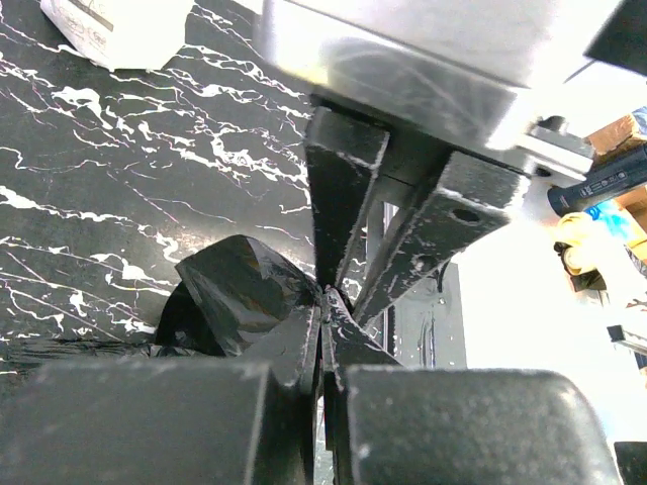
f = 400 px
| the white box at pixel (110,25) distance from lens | 14.5 inches |
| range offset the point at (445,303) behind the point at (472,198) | 17.1 inches |
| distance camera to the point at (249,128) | 19.0 inches |
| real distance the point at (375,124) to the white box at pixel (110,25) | 15.0 inches |
